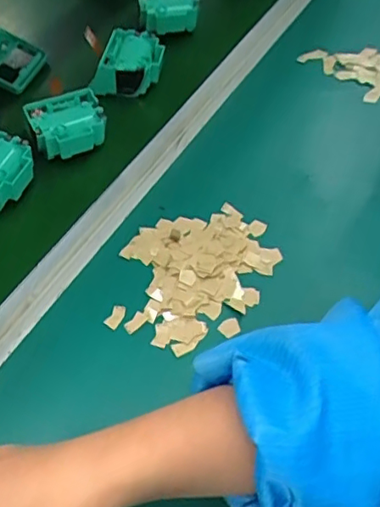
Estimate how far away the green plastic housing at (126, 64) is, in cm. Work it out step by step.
Edges: (89, 86), (164, 45)
Real size ~ 9.1 cm
Size in the image = sqrt((164 - 89)**2 + (86 - 45)**2) = 85 px
Focal length ~ 560 px
Depth = focal length * real size / size in the image = 560 * 9.1 / 85 = 60.0 cm
